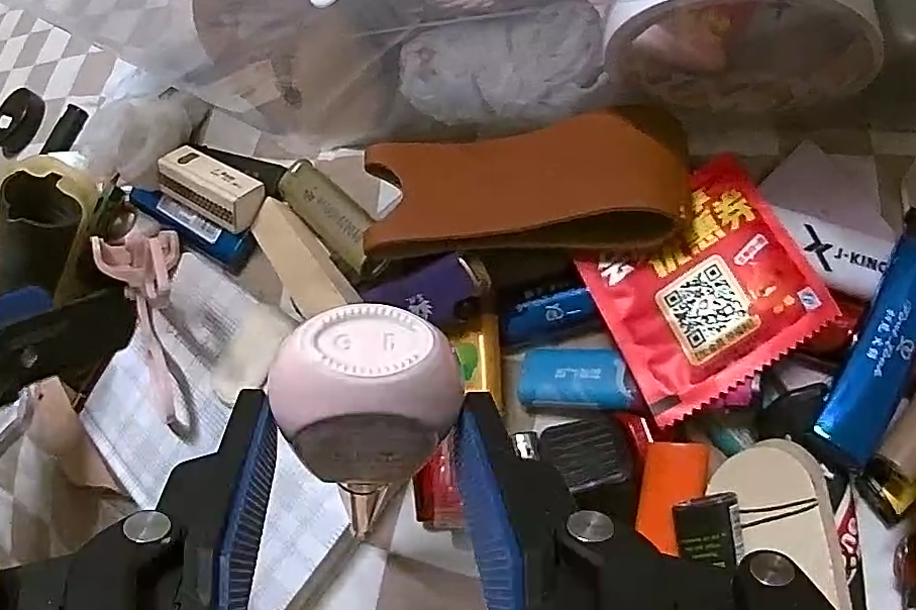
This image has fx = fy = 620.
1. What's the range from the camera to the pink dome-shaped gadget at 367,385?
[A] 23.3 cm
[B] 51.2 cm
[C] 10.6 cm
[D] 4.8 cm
C
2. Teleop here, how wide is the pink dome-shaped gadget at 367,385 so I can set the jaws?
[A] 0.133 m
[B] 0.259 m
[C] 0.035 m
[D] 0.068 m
C
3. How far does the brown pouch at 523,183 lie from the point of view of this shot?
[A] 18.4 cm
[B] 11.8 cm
A
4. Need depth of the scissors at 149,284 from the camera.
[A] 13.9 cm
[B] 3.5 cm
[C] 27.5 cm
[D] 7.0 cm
C
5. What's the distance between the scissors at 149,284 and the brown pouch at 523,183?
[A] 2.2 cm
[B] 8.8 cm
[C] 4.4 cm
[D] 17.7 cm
D
